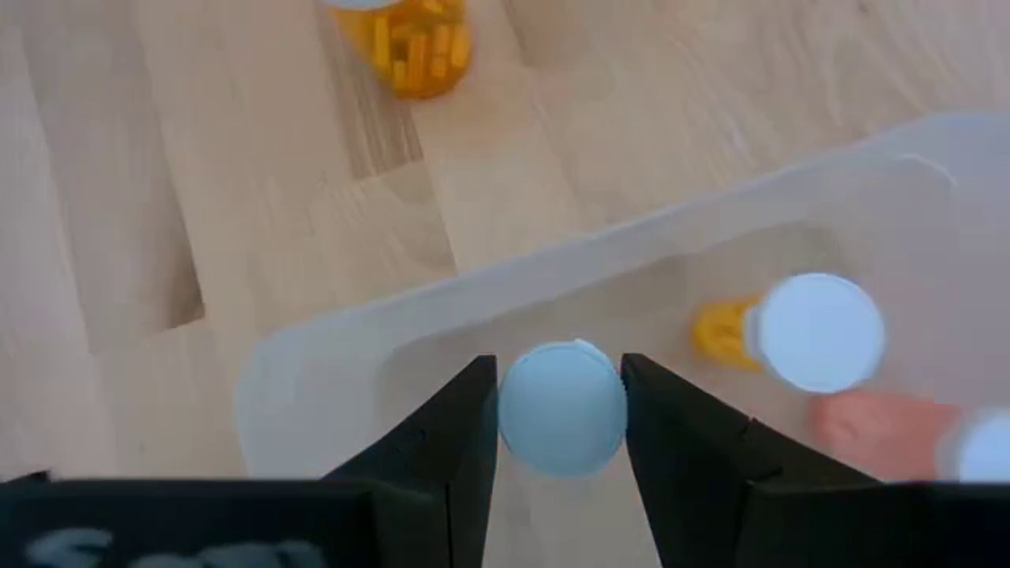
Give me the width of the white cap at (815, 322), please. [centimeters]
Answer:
Around 2.7cm across.
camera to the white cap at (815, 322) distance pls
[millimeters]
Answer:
110mm.
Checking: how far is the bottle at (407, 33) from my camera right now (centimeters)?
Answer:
Somewhere near 17.1cm.
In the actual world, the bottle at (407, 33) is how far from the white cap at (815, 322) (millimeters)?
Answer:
149mm or so.
